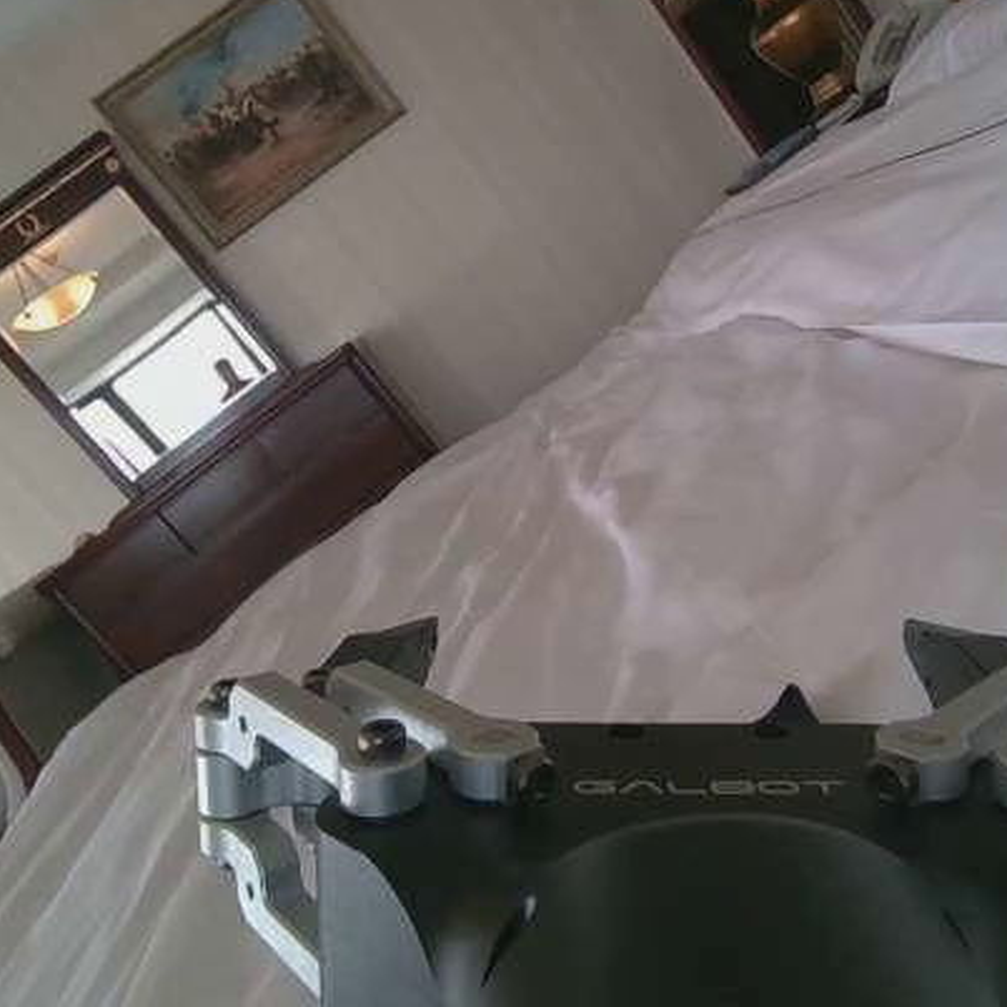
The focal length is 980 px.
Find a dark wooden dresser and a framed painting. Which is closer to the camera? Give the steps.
Dark wooden dresser: pixel (324, 444), depth: about 293.0 cm
Framed painting: pixel (264, 93), depth: about 322.5 cm
Depths: 293.0 < 322.5
Answer: dark wooden dresser
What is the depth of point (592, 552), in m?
0.698
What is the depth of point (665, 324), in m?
1.343
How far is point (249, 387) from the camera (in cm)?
328.9
